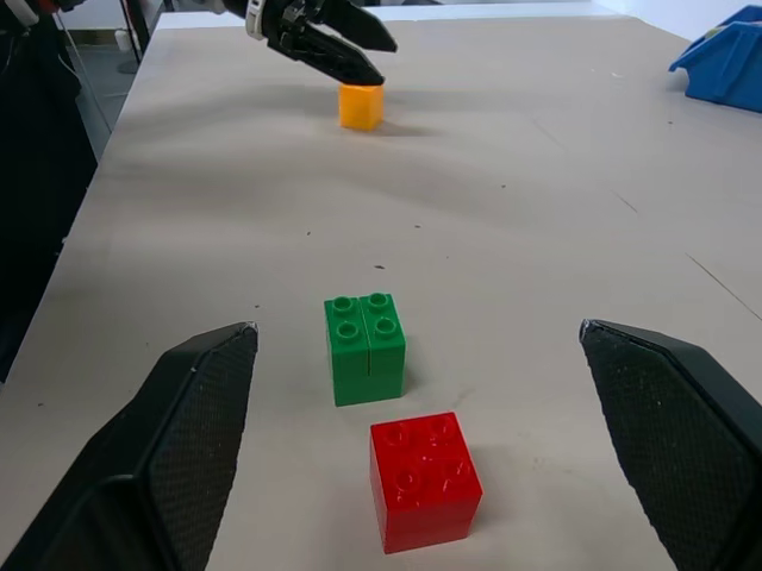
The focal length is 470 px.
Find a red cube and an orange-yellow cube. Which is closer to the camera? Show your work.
Red cube: pixel (423, 478), depth ≈ 13.8 cm
Orange-yellow cube: pixel (360, 104), depth ≈ 40.3 cm
Compare the depths: 13.8 < 40.3
Closer: red cube
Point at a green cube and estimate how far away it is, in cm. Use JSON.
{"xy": [364, 347], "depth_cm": 18.0}
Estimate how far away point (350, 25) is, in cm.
41.6
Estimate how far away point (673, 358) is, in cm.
7.4
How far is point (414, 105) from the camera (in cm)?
46.6
